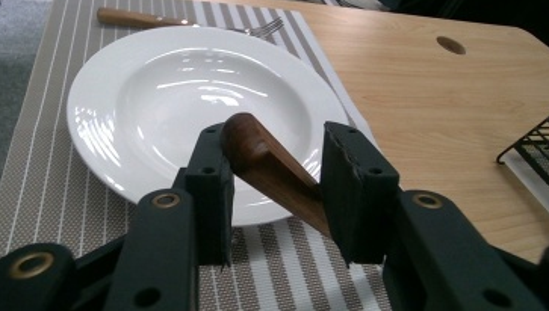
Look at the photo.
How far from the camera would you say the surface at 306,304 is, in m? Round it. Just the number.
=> 0.21
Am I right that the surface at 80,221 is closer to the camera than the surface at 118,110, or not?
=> yes
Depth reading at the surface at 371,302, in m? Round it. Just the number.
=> 0.22
